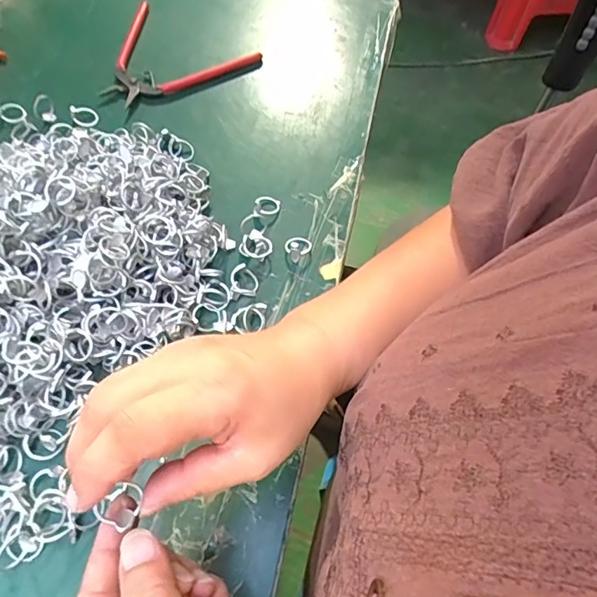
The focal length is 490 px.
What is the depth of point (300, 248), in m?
0.37
